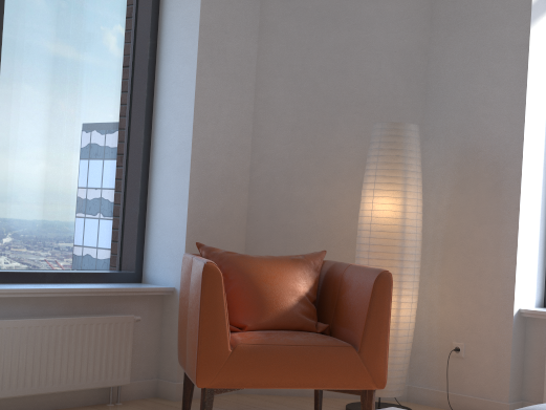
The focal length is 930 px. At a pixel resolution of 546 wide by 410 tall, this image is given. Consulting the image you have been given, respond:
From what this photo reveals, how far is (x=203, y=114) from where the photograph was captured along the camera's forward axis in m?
5.06

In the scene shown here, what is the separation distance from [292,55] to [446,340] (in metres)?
1.84

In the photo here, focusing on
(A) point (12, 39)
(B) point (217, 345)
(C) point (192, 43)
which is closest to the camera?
(B) point (217, 345)

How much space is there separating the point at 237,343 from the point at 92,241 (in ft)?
4.79

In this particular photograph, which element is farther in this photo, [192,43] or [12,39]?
[192,43]

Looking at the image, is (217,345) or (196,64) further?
(196,64)

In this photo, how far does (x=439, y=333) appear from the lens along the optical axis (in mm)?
5205

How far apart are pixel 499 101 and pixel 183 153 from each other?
5.71ft

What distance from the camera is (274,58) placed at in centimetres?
535

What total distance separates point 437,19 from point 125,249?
2.22 m

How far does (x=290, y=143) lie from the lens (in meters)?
5.34

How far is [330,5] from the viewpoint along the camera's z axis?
17.6 feet

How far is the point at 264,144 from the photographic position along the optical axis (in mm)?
5336

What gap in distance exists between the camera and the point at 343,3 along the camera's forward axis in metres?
5.37

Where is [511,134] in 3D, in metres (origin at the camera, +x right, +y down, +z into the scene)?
(1.29, -0.38, 4.97)

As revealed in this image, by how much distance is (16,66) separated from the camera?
4.76 meters

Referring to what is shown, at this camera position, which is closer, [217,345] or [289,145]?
[217,345]

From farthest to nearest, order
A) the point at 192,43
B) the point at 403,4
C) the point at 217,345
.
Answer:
the point at 403,4 → the point at 192,43 → the point at 217,345

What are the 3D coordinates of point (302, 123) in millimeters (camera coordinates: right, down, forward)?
(170, -470, 5348)

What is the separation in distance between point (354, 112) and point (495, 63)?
2.76ft

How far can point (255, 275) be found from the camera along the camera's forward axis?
14.4ft

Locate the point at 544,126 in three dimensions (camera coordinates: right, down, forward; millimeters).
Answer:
(1503, -436, 5085)

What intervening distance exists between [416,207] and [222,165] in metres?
1.10
